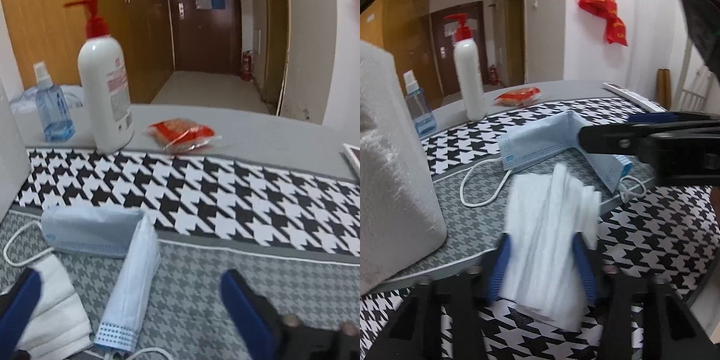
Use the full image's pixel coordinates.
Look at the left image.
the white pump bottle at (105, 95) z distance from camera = 25.0 cm
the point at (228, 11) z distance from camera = 281.1 cm
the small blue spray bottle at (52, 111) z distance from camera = 30.5 cm
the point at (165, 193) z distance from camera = 24.0 cm
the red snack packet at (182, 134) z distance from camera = 28.5 cm
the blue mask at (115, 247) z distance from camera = 17.1 cm
